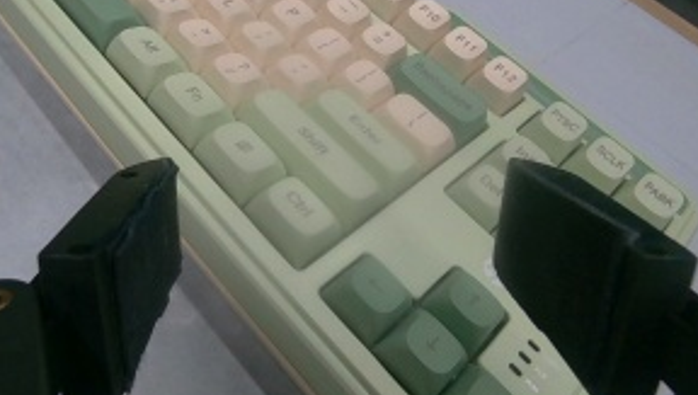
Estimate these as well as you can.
Prompt: Calculate the distance from the spot at pixel (696,212) to the spot at pixel (173,122).
a) 186 mm
b) 104 mm
Response: a)

Prompt: Calculate the distance from the spot at pixel (221,245) to the spot at pixel (546,311).
a) 81 mm
b) 117 mm
c) 56 mm
d) 39 mm
Response: a)

Prompt: Calculate the distance from the spot at pixel (25,255) to the spot at pixel (127,129).
a) 44 mm
b) 25 mm
Response: a)

Prompt: Which lies at a shorter distance from the camera: the spot at pixel (25,255) or the spot at pixel (696,212)?
a) the spot at pixel (696,212)
b) the spot at pixel (25,255)
Response: b)

Prompt: As seen in the photo, which lies farther from the camera: the spot at pixel (127,129) or the spot at pixel (633,163)?
a) the spot at pixel (127,129)
b) the spot at pixel (633,163)
Response: b)

Prompt: Can you tell how far the spot at pixel (221,245) is from the camera?
a) 137 mm
b) 70 mm
Response: a)

Prompt: How far back from the lens is the spot at pixel (173,122)?
a) 313 mm
b) 150 mm
Response: b)

